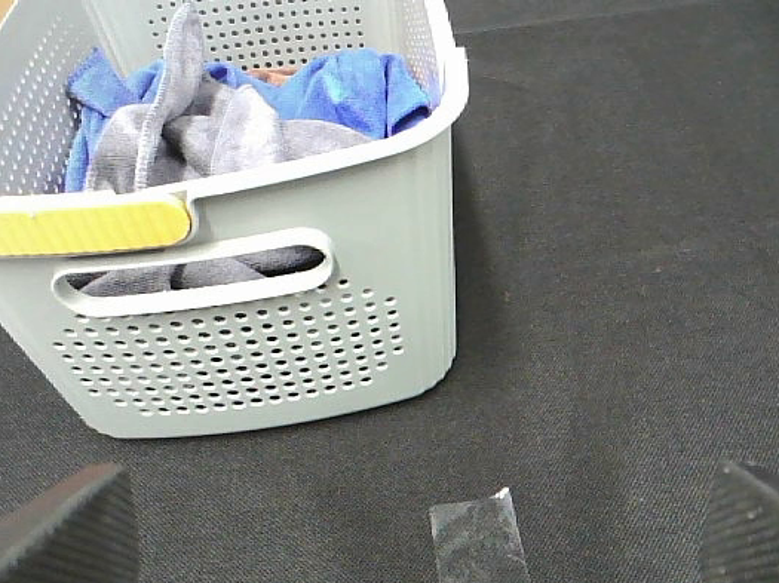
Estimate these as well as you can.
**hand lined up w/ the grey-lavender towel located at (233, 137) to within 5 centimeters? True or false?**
false

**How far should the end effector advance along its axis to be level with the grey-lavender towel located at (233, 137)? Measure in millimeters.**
361 millimeters

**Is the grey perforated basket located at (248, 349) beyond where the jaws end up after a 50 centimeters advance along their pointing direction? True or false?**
false

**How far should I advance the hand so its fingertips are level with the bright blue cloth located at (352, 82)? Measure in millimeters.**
435 millimeters

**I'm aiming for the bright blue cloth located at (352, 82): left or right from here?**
left

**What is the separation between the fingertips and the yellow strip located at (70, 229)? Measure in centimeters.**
22 centimeters

